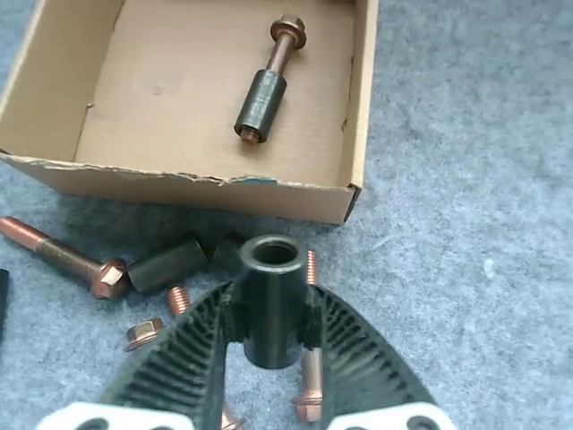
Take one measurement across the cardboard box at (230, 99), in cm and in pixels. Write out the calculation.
Actual size ≈ 15.0 cm
Endpoints: (8, 80), (368, 112)
Size in the image = √((368 − 8)² + (112 − 80)²) = 361 px
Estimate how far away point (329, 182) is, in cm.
21.0
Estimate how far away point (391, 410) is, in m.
0.075
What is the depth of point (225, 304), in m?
0.107
